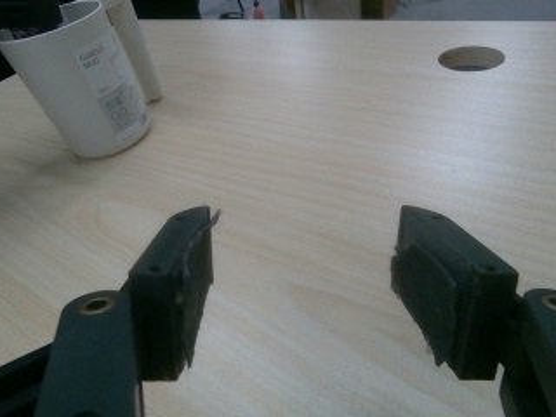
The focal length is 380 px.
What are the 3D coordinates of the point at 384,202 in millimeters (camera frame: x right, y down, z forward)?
(60, -3, 214)

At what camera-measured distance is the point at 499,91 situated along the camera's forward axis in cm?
27.5

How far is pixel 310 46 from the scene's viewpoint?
0.397 metres

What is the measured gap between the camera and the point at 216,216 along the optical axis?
8.96 inches

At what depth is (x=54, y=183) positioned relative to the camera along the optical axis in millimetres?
288

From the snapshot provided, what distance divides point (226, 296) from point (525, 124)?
21.5 cm

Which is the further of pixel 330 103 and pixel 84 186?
pixel 330 103

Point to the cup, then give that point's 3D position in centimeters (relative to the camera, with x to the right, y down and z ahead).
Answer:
(89, 82), at (-13.2, -8.8, 26.0)

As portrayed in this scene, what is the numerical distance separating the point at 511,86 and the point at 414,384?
9.36 inches

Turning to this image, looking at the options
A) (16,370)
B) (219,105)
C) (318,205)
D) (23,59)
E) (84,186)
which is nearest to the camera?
(16,370)

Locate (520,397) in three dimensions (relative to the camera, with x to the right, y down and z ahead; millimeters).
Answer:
(41, 32, 65)

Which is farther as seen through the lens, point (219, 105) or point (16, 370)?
point (219, 105)

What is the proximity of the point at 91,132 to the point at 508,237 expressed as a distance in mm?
282

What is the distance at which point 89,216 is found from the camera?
0.820ft

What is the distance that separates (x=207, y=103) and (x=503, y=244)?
0.851 ft

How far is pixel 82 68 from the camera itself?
0.829ft

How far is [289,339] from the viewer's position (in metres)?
0.164

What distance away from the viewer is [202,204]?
0.240m
